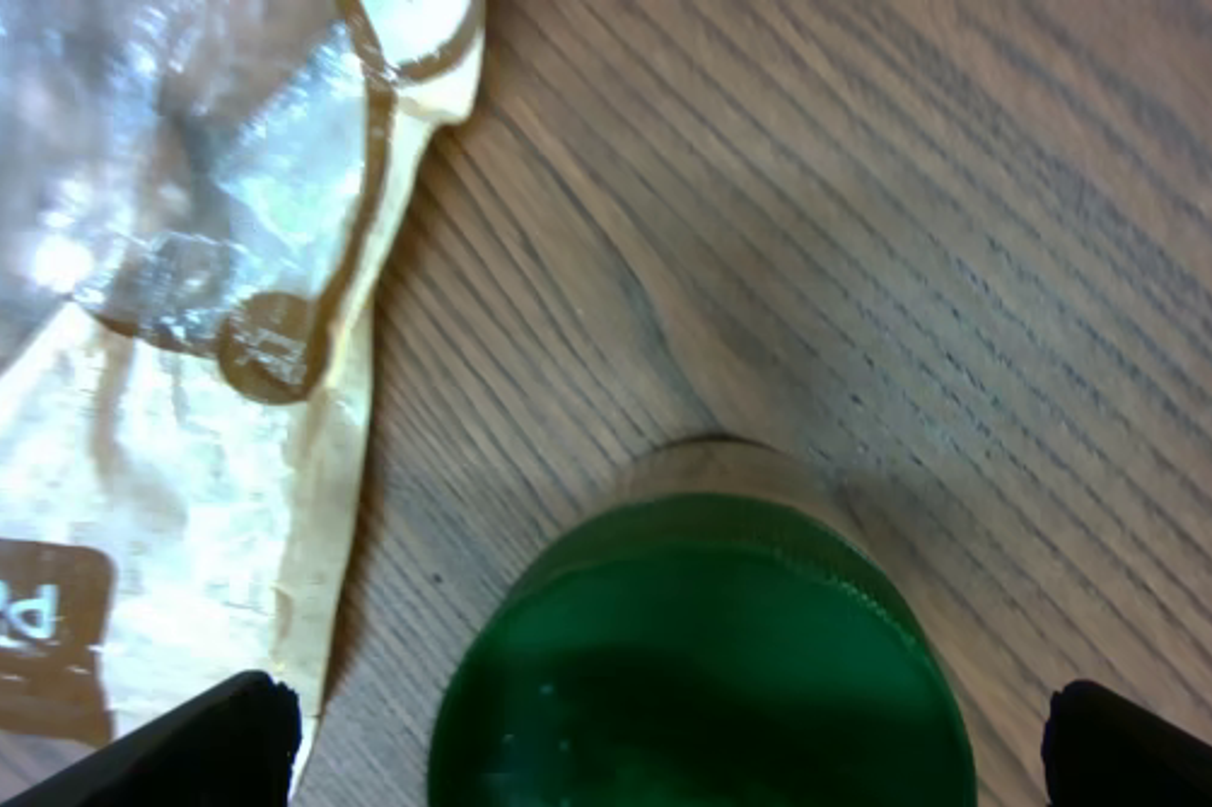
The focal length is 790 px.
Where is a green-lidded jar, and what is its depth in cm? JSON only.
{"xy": [701, 721], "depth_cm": 8.8}
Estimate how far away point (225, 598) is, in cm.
16.7
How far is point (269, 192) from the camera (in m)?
0.154
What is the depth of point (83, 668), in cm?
16.7
